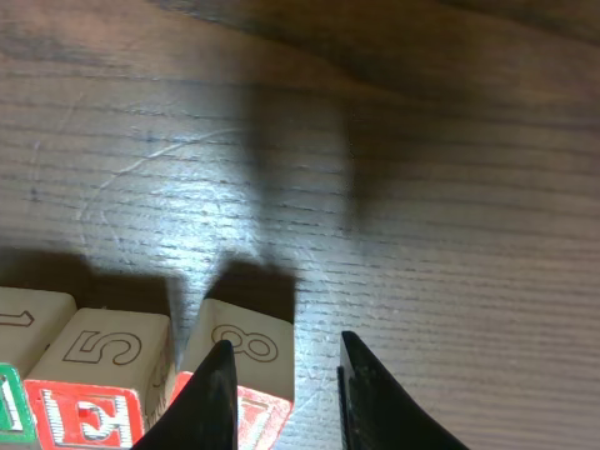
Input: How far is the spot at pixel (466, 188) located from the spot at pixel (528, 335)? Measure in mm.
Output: 56 millimeters
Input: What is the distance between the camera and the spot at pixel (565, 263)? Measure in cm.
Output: 11.9 centimeters
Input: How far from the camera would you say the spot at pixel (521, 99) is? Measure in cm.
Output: 10.0 centimeters
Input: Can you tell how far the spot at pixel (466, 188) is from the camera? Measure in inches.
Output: 4.3 inches
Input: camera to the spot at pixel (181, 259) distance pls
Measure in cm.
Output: 11.8 centimeters
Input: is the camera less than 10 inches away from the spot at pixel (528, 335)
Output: Yes
